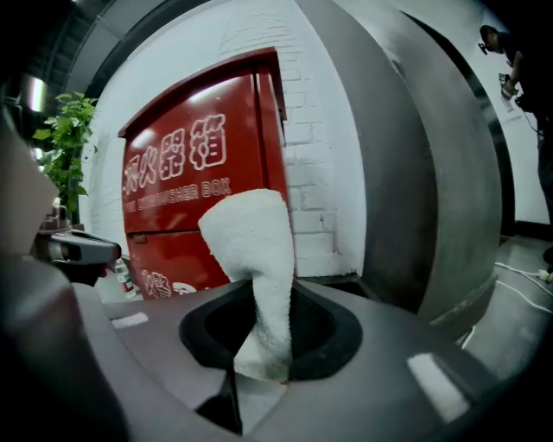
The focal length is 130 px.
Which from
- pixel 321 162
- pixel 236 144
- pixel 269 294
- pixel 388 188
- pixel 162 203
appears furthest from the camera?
pixel 321 162

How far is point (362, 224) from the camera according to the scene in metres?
0.32

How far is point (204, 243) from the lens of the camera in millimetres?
142

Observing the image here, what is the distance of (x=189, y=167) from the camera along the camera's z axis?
0.445ft

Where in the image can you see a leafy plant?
[65,138]

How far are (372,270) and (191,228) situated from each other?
379 millimetres

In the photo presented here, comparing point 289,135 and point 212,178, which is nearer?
point 212,178

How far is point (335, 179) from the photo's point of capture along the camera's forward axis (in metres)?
0.33

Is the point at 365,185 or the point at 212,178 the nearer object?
the point at 212,178

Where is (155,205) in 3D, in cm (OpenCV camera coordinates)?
(-17.5, -1.6, 14.9)

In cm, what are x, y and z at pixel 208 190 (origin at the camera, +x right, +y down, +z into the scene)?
(-7.5, -2.8, 13.5)

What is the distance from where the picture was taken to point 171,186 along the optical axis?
0.14m

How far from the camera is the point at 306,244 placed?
36.0 cm

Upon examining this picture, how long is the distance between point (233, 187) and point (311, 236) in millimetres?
283

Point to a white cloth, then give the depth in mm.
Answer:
(251, 246), 81 mm

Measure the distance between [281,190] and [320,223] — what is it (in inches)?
10.12

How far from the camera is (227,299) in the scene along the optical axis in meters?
0.06

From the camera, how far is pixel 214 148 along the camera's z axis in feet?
0.42

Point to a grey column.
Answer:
(406,173)

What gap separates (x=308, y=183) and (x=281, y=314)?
32.4cm
